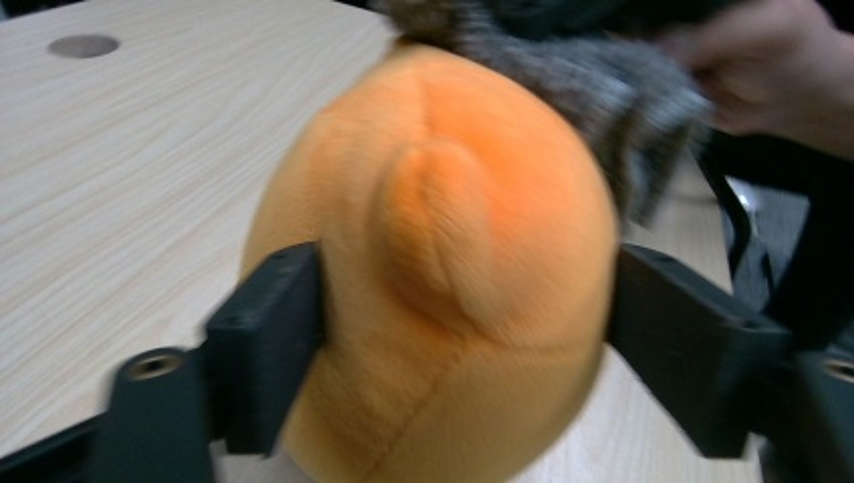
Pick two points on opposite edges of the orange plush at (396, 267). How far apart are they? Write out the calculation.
Physical size ≈ 8.2 cm
Endpoints: (246, 246), (609, 297)
Apparent size = √((609 − 246)² + (297 − 246)²) = 367 px
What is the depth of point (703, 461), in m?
0.181
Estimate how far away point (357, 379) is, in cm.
8.4
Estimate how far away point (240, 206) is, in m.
0.253
